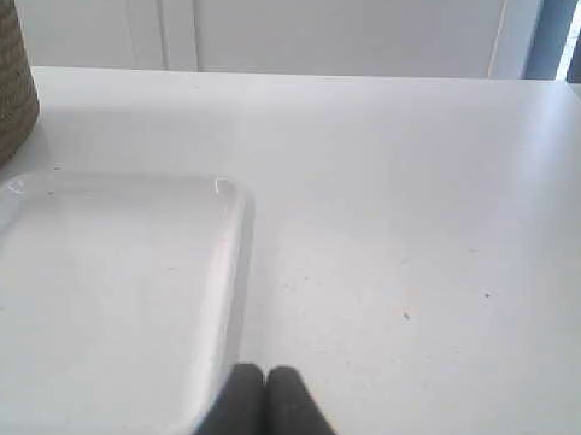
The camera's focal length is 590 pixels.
Q1. Which of the image's two halves, left or right, should you print if you want the part of the tray at x=63, y=301 in the print?
[A] left [B] right
A1. [A] left

Q2. Turned upside down by a half turn, would the image show the tray at x=63, y=301 in its left half?
[A] yes [B] no
A2. [B] no

